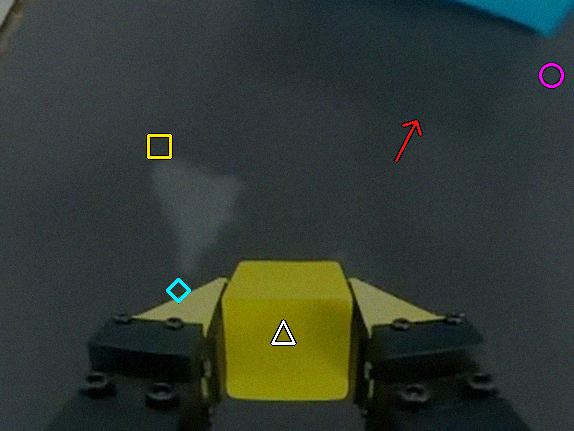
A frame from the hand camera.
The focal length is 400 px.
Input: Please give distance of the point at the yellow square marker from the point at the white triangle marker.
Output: 0.189 m
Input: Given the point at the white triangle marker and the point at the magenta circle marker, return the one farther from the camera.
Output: the point at the magenta circle marker
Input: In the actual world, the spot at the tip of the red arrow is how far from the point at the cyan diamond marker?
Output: 0.179 m
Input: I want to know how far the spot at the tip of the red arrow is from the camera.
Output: 0.225 m
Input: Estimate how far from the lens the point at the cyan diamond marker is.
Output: 0.249 m
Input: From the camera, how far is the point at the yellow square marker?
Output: 0.254 m
